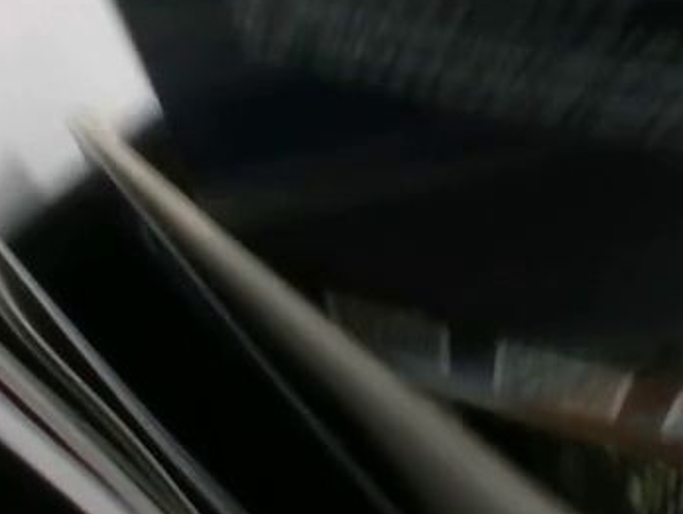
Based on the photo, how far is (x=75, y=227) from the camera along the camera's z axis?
266 millimetres

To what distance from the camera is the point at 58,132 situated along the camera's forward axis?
0.862 feet

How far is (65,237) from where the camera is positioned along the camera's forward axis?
10.44 inches

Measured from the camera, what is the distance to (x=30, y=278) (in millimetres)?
261

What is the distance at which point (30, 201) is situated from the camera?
0.265 metres
